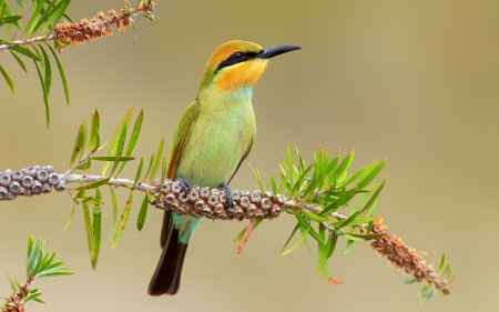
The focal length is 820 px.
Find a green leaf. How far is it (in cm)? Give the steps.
Pixel: (97, 231)
Opposite edges: (94, 270), (98, 189)
Size in pixels = √((98 - 94)² + (270 - 189)²) = 81 px
Physical size ≈ 5.1 cm
Depth = focal length · physical size / size in pixels = 820 · 5.1 / 81 = 51.6 cm
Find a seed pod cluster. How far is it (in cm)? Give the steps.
Pixel: (217, 202)
Opposite edges: (156, 197), (279, 208)
Size in pixels = √((279 - 156)² + (208 - 197)²) = 123 px
Physical size ≈ 8.4 cm
Depth = focal length · physical size / size in pixels = 820 · 8.4 / 123 = 56.0 cm
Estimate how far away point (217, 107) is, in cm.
83.8
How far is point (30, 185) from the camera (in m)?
0.490
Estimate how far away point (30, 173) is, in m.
0.491
